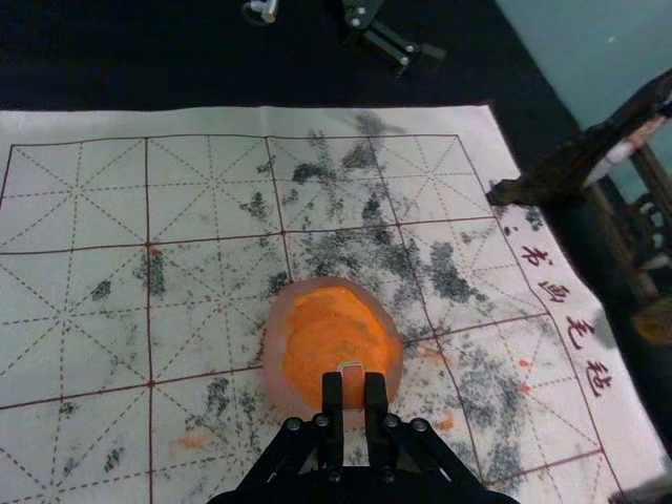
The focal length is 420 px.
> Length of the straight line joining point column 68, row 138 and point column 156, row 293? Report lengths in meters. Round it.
0.16
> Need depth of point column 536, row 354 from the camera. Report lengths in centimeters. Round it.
31
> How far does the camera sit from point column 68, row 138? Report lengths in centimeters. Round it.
33
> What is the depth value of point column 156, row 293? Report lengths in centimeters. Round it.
28
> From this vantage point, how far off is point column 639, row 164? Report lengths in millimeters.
294
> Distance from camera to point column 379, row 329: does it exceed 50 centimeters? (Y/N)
N
